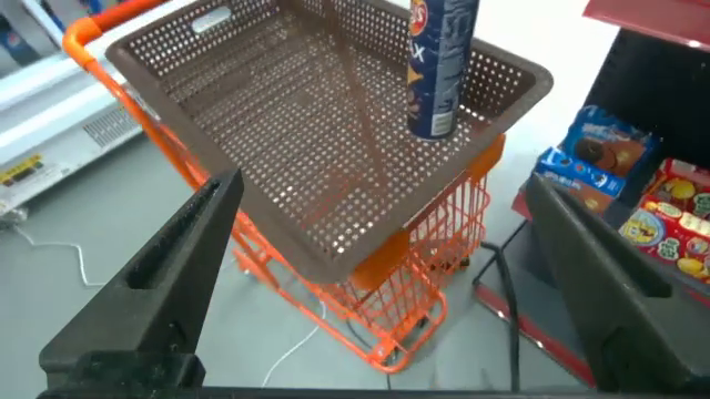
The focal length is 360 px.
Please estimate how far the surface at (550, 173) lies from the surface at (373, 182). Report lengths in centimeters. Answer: 37.5 cm.
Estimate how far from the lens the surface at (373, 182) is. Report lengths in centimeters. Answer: 43.5 cm.
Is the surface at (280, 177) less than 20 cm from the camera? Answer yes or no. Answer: No.
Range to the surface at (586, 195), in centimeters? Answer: 61.0 cm.
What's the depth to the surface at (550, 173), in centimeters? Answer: 62.9 cm.
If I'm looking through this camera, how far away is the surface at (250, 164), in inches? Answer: 18.5 in.
